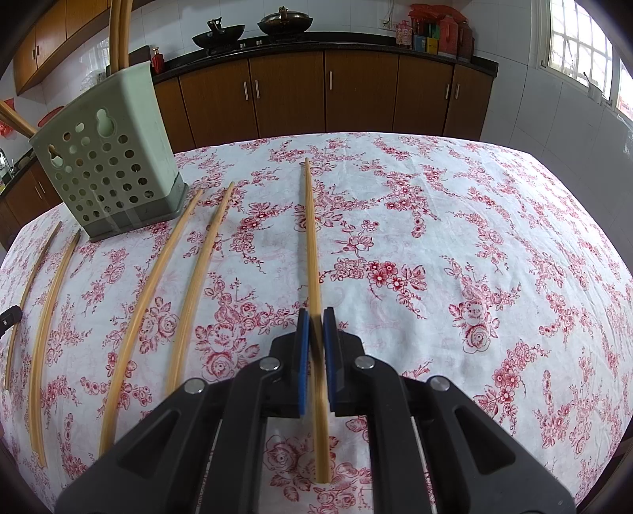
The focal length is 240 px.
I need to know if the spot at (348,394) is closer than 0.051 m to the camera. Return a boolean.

False

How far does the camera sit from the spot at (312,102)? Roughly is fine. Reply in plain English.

Estimated at 1.10 m.

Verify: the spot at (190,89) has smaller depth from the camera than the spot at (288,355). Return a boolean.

False

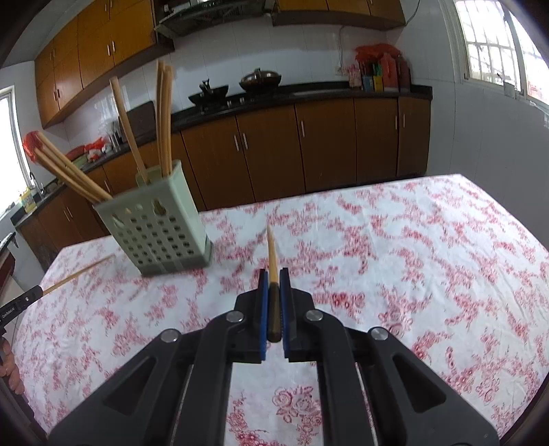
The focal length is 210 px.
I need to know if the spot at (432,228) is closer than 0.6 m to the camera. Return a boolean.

True

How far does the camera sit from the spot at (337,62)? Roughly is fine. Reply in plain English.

Estimated at 1.42 m.

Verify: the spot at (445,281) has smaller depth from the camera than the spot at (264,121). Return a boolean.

True

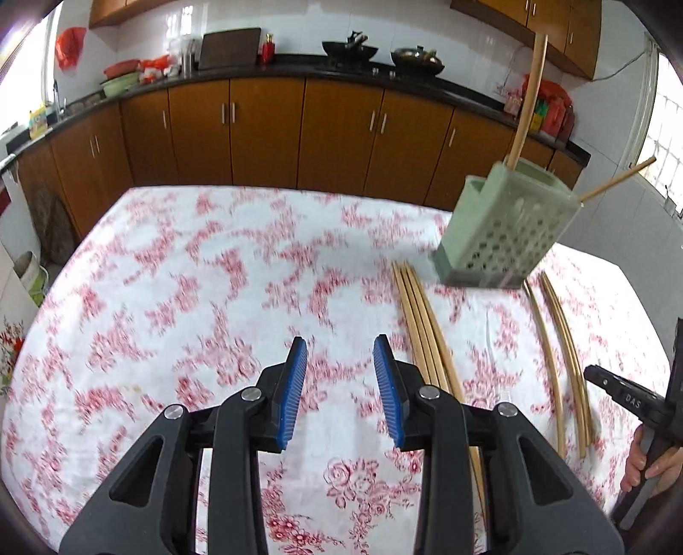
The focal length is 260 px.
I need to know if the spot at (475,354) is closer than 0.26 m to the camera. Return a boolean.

True

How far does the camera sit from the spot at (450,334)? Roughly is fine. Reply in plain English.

Estimated at 0.22 m.

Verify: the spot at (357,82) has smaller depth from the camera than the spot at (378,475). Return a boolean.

False

